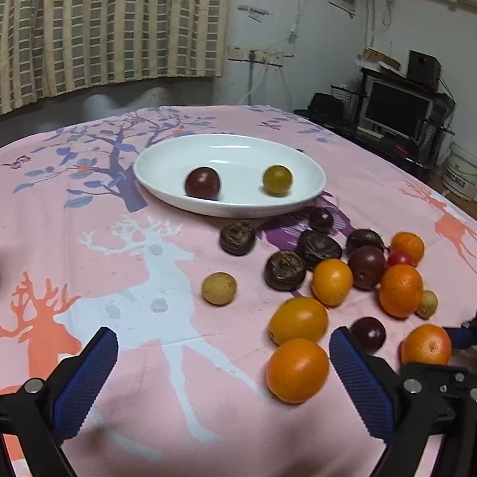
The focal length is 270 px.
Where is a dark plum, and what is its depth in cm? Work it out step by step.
Pixel: (203, 183)
Opposite edges: (185, 180), (220, 185)
Size in the image = sqrt((220 - 185)**2 + (185 - 180)**2) = 35 px
Actual size ~ 3.9 cm
Distance from the camera = focal length * actual size / size in the image = 270 * 3.9 / 35 = 30.1 cm
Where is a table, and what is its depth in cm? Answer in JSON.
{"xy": [10, 241], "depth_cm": 23.5}
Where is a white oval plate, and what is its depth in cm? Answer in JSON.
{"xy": [227, 154], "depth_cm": 42.3}
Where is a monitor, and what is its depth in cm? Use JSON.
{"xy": [395, 106], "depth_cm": 114.5}
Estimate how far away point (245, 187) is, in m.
0.344
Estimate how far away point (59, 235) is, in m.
0.250
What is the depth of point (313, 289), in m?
0.207
